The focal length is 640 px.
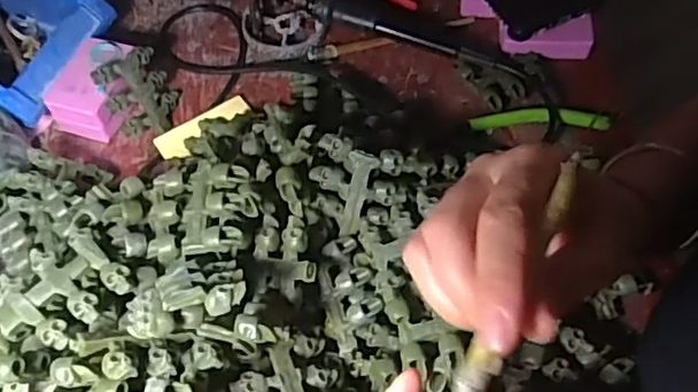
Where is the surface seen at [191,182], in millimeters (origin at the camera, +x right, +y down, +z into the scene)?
(-93, -8, 378)

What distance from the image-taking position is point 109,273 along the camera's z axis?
13.12 inches

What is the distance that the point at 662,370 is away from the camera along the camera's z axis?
0.32 metres

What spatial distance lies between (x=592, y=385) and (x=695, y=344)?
0.06 meters

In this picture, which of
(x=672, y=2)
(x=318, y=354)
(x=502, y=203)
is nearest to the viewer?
(x=502, y=203)

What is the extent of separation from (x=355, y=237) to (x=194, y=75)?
0.22m

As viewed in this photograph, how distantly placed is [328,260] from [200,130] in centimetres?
16.5

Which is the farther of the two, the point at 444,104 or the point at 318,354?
the point at 444,104

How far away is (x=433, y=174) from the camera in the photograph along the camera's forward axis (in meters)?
0.41

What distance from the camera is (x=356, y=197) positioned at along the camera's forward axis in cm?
38.4

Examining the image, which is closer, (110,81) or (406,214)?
(406,214)

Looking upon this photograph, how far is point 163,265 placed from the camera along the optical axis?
35.5 centimetres

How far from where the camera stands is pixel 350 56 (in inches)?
20.60

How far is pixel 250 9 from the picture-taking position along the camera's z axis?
1.761ft

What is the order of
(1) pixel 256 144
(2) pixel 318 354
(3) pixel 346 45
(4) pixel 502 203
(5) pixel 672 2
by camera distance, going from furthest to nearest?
(5) pixel 672 2 > (3) pixel 346 45 > (1) pixel 256 144 > (2) pixel 318 354 > (4) pixel 502 203

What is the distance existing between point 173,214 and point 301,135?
0.09 metres

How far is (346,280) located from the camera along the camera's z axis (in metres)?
0.37

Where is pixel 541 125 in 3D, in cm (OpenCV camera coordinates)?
(14.2, -5.2, 47.7)

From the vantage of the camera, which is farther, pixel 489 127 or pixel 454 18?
pixel 454 18

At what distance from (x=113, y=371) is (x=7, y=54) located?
0.34 meters

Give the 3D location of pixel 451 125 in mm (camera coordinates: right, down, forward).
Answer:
(75, -52, 473)

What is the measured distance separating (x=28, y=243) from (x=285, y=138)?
167 mm

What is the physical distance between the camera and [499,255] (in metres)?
0.23
